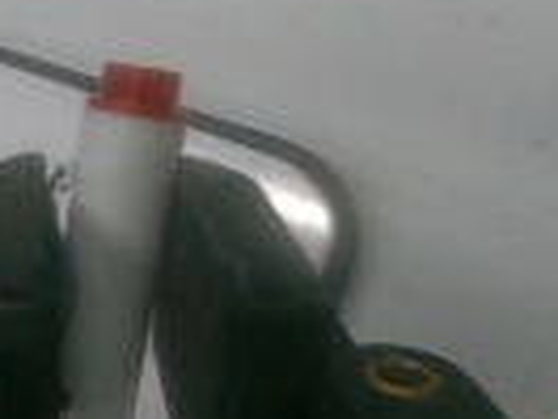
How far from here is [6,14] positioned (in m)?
0.189

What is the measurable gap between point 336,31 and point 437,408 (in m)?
0.103

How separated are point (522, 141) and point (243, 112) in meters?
0.044

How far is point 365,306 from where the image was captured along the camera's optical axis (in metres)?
0.142

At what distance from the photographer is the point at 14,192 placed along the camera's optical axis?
0.097 m

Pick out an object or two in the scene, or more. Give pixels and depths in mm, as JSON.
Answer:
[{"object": "white marker", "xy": [112, 272], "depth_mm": 95}]

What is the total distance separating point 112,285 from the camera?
9.6 cm

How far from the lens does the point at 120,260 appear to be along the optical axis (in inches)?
3.76

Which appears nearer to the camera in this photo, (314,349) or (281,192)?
(314,349)

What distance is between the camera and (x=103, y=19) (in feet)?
0.596

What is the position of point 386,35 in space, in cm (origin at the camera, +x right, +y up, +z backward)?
(1.7, 2.9, -16.5)

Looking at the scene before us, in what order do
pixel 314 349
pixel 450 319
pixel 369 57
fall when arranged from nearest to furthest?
pixel 314 349 → pixel 450 319 → pixel 369 57

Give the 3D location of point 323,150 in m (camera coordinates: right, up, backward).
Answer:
(0.006, 0.010, -0.156)

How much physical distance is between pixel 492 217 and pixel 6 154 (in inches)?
3.31

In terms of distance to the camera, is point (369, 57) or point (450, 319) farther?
point (369, 57)

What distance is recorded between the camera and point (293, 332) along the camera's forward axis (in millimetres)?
78

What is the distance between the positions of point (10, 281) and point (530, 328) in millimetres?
81

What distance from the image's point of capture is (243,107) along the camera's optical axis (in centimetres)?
16.3
